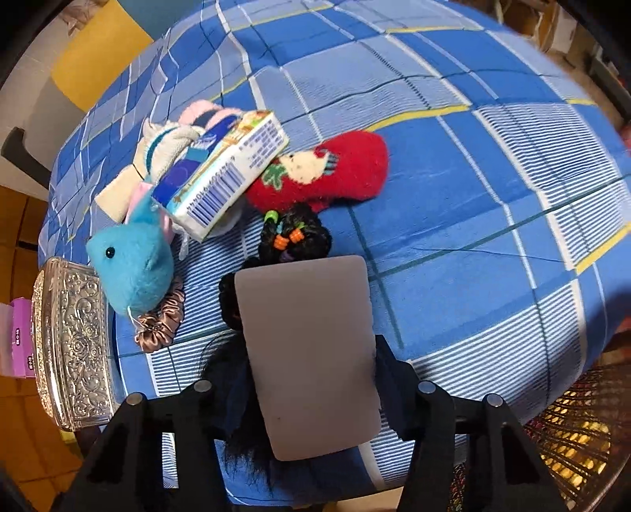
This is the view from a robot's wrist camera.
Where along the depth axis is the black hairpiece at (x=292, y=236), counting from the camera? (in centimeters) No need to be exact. 12
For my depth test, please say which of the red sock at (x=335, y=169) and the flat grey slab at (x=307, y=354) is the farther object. red sock
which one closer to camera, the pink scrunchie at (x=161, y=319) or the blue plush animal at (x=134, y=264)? blue plush animal
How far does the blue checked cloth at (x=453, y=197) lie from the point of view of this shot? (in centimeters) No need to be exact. 13
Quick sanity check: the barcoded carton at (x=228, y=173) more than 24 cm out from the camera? no
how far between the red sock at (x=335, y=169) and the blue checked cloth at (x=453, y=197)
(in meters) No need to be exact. 0.08
